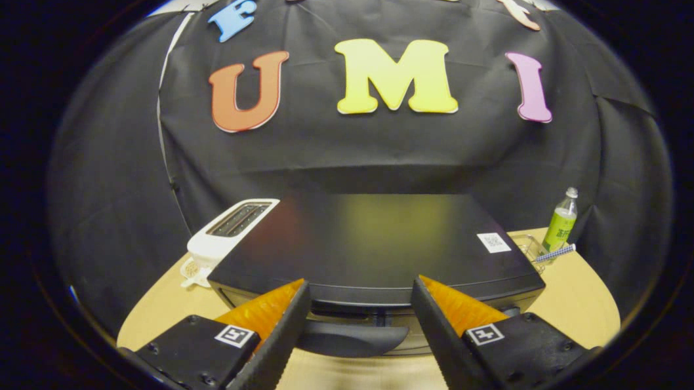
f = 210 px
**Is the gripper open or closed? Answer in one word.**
Open

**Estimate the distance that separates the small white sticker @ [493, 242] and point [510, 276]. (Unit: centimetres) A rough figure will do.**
Straight line: 5 cm.

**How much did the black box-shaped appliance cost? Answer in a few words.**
Can't tell from the photo

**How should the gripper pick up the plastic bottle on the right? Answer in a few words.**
Gently, around its middle, keeping it upright

